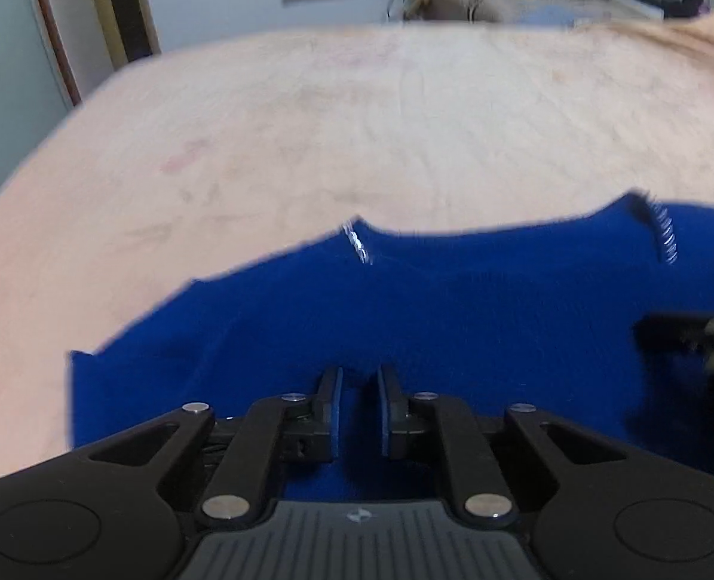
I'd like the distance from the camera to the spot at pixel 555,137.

around 29.5 cm

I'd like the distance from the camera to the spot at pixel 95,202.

around 28.4 cm

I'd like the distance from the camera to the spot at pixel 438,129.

around 30.9 cm

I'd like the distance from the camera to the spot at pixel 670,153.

around 27.8 cm

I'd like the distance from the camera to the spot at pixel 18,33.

around 78.4 cm

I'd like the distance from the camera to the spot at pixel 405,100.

around 34.7 cm

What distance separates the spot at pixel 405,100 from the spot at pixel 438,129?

around 5.9 cm

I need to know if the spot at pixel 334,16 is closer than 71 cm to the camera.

no

